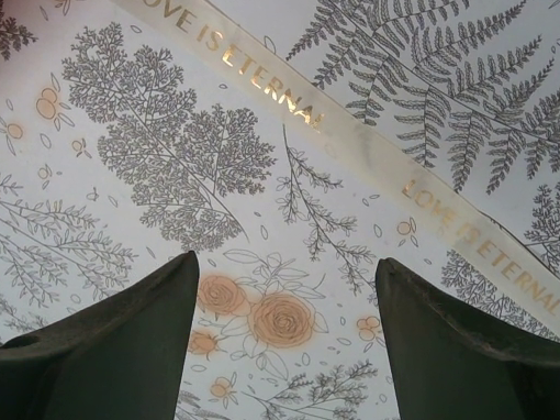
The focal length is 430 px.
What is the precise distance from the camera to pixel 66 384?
65mm

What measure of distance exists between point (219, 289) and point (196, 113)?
104mm

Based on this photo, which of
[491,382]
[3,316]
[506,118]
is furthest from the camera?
[3,316]

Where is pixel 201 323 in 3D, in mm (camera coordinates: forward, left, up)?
(271, 49, -71)

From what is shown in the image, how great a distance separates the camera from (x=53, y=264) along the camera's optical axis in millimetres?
269

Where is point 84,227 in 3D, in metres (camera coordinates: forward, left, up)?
(0.257, 0.115, -0.010)

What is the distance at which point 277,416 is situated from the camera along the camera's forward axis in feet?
0.952

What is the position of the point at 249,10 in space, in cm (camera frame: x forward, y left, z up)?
(20.5, 1.4, 9.5)

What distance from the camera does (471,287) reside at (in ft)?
0.790

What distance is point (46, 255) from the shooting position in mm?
267

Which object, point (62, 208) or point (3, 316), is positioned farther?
point (3, 316)

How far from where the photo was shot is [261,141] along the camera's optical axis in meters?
0.226

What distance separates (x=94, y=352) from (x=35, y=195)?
21.3cm

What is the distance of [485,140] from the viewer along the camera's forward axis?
0.212 metres

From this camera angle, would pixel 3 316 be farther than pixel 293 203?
Yes

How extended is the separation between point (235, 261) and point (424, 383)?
0.550ft

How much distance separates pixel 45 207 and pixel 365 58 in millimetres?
198

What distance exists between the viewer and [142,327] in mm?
95

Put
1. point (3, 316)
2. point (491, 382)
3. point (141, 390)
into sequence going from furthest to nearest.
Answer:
point (3, 316) > point (141, 390) > point (491, 382)

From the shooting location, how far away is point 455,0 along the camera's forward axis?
0.193 metres

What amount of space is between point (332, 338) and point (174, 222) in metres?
0.117

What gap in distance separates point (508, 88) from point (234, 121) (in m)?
0.136

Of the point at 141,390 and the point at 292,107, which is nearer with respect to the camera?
the point at 141,390
